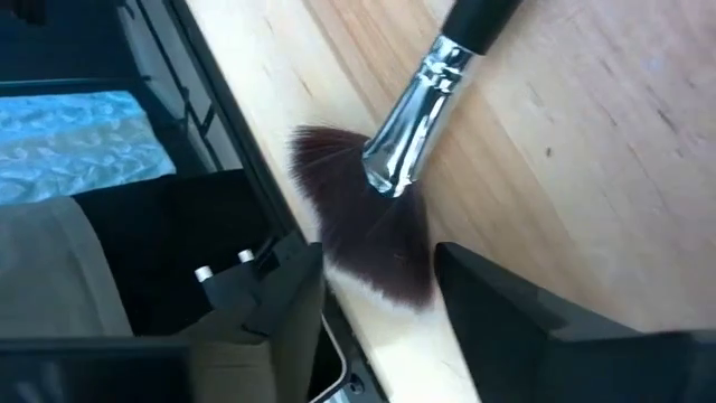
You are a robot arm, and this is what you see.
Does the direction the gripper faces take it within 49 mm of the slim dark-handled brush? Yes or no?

Yes

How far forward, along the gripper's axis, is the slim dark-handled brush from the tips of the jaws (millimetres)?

Around 17 mm to go.

